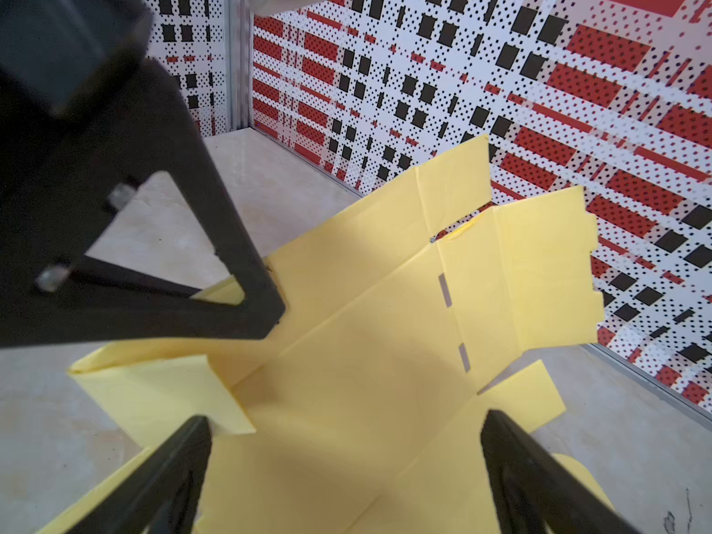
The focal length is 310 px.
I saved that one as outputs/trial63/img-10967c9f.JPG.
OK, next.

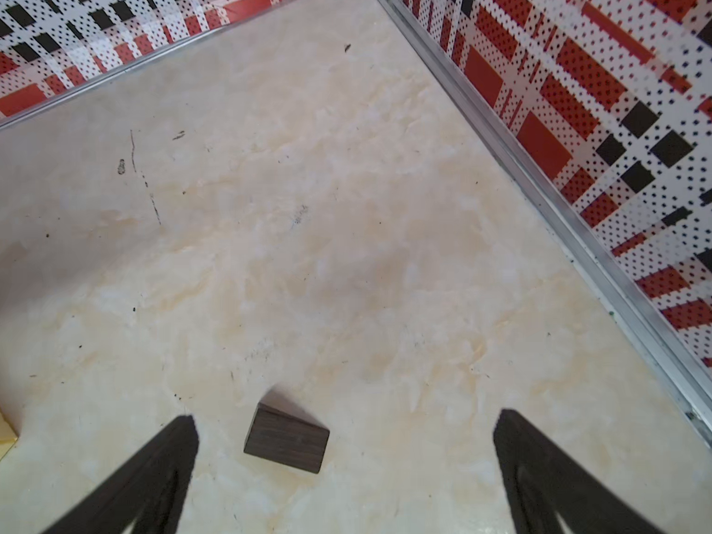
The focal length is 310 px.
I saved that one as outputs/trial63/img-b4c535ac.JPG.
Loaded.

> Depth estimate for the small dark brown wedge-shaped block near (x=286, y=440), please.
23.7 centimetres.
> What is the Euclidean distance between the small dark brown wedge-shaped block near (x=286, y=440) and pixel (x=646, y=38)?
37.4 centimetres.
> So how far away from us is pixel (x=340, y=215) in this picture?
30.8 centimetres.
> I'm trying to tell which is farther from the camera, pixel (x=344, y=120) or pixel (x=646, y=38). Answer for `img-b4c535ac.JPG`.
Pixel (x=344, y=120).
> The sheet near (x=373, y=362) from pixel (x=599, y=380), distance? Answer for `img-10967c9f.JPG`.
37.0 centimetres.
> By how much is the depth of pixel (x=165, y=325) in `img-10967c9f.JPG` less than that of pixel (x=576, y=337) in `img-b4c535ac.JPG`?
16.7 centimetres.
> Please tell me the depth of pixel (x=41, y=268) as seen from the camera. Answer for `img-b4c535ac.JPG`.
31.8 centimetres.
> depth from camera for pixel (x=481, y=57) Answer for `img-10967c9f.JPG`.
38.6 centimetres.
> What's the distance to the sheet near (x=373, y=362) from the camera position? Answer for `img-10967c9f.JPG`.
14.9 centimetres.
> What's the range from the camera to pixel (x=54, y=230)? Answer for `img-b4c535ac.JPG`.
33.2 centimetres.
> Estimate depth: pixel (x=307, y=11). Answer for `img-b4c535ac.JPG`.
41.1 centimetres.
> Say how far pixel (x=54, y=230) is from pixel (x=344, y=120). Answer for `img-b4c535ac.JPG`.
34.8 centimetres.
